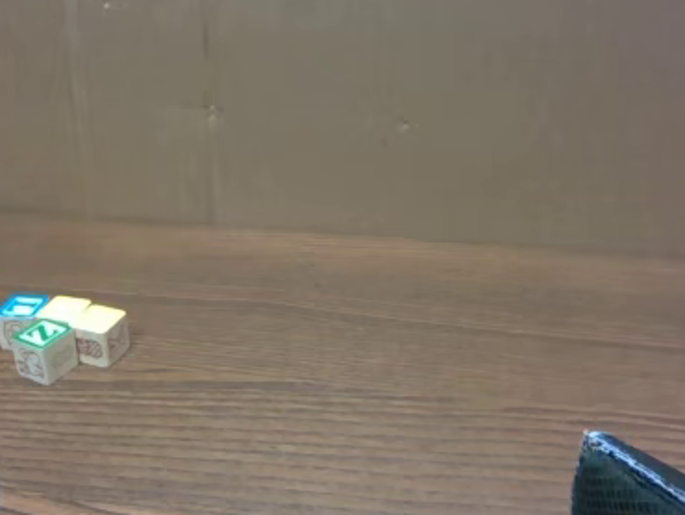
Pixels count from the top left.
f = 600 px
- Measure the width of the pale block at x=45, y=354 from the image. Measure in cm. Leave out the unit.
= 3.9
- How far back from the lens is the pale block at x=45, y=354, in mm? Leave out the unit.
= 397
